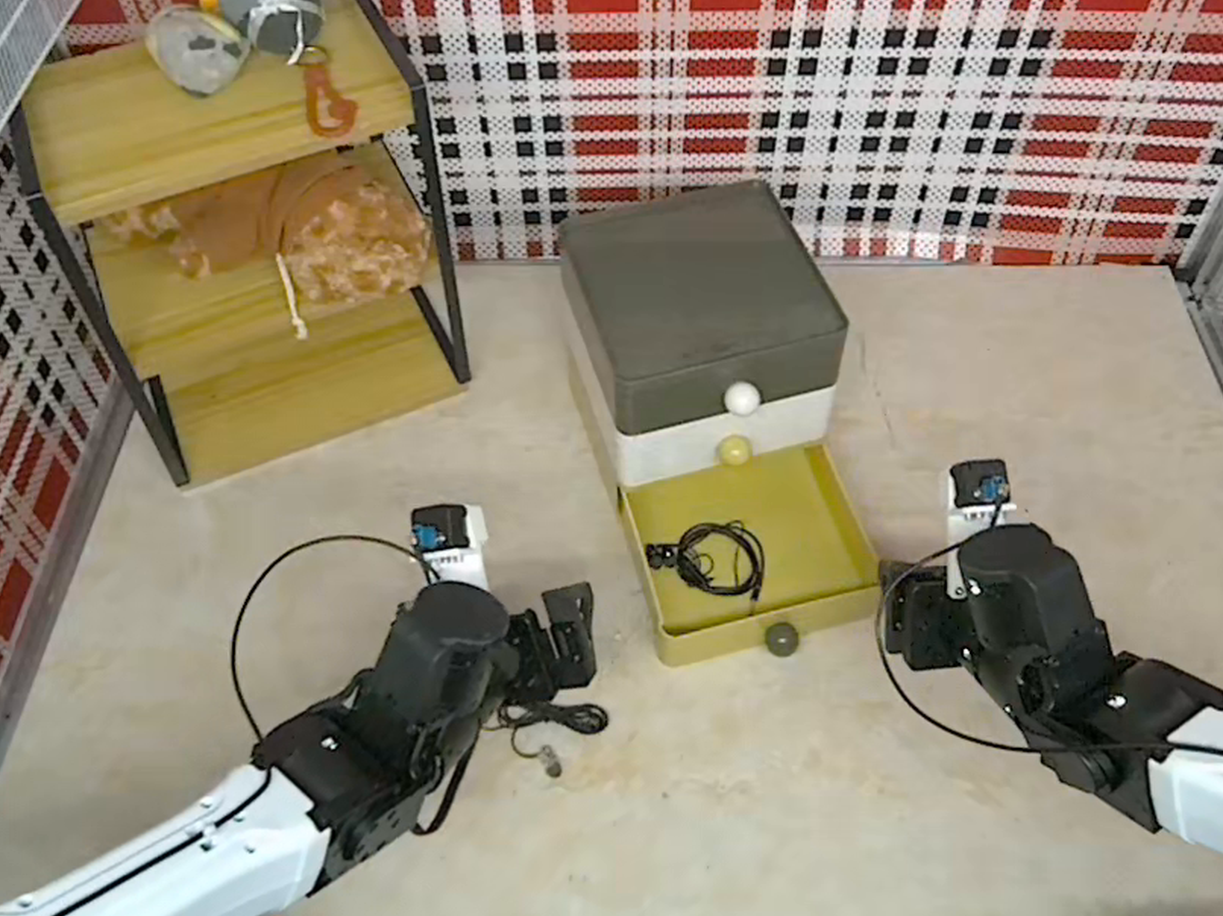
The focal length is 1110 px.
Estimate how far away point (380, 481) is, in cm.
107.7
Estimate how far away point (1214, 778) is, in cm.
55.3
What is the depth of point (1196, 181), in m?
1.192
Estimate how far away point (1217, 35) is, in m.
1.058
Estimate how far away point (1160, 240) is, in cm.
124.6
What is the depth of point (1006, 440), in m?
1.090
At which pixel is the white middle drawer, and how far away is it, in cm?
(803, 422), 96.9 cm
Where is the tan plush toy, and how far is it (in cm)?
(346, 228), 90.0 cm
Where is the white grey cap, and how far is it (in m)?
(201, 49), 0.848 m
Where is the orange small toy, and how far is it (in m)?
(331, 114), 0.872 m
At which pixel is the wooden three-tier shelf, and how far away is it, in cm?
(261, 266), 96.7 cm
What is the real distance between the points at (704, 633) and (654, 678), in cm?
7.0
